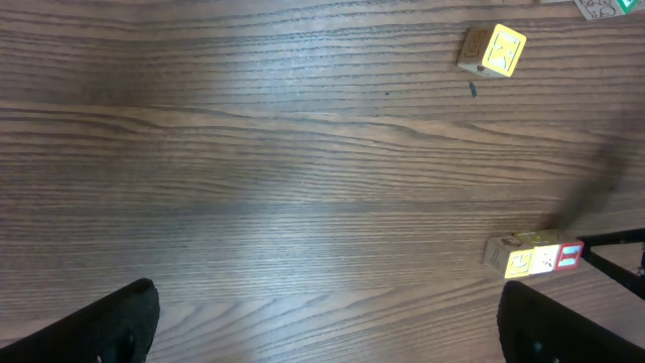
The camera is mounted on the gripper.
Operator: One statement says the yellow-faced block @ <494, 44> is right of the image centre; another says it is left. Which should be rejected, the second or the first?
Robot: the second
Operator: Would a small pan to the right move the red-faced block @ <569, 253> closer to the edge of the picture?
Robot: no
